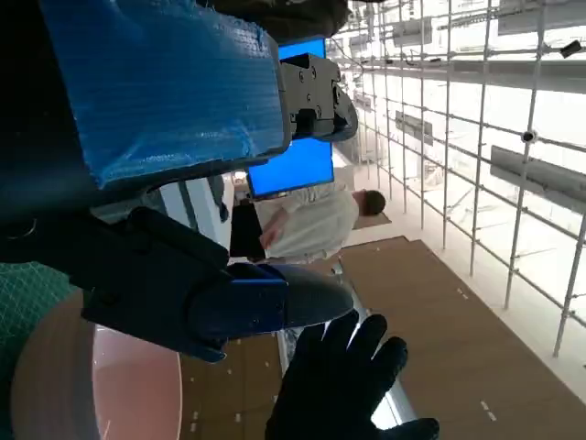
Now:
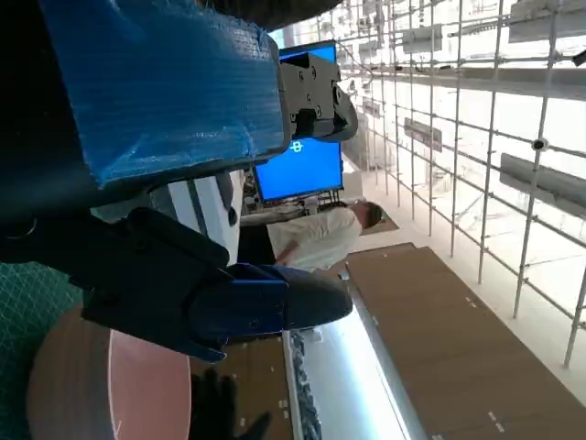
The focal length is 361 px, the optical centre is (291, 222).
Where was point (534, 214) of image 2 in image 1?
[524, 205]
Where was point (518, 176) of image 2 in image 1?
[508, 168]
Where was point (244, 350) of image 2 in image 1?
[239, 346]
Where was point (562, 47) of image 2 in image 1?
[550, 39]
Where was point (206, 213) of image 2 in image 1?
[196, 209]
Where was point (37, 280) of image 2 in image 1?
[20, 280]
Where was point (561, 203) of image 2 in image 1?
[551, 194]
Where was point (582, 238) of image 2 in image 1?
[571, 229]
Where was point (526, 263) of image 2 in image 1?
[517, 254]
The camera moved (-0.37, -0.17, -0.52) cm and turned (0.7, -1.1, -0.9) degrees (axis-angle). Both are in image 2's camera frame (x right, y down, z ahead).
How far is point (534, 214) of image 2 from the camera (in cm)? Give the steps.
Match in image 1: (524, 205)
Lens distortion: small
Without the rotation = (524, 205) rotated by (-0.7, 1.1, 0.9) degrees = (534, 213)
Parallax in y = 213 − 214 = -1 px, too small to triangulate
Depth ≈ 263.4 cm
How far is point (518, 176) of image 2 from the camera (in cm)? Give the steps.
Match in image 1: (508, 168)
Lens distortion: small
Without the rotation = (508, 168) rotated by (-0.7, 1.1, 0.9) degrees = (518, 175)
Parallax in y = 175 − 176 = -1 px, too small to triangulate
Depth ≈ 264.5 cm
